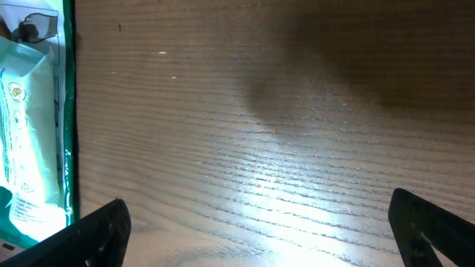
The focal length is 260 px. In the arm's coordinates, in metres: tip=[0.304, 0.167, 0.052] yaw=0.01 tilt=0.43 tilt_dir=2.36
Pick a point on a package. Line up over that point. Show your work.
Package: pixel (37, 209)
Going straight down, the gripper lands at: (286, 168)
Error right in the image ≈ -0.210 m
Error up in the image ≈ -0.055 m
Image right, in the arm's axes = (cos(yaw), sin(yaw)) = (cos(0.01), sin(0.01)) = (1.000, 0.010)
Image up, in the arm's axes = (-sin(yaw), cos(yaw)) = (-0.010, 1.000)
Move = error right × image right + error up × image up = -0.210 × (1.000, 0.010) + (-0.055) × (-0.010, 1.000) = (-0.209, -0.057) m
New position = tip + move = (0.304, 0.167) + (-0.209, -0.057) = (0.095, 0.110) m
Length of the move = √((-0.209)² + (-0.057)²) = 0.217 m
Lined up already (within 0.02 m)? 0.217 ≥ 0.02, so no
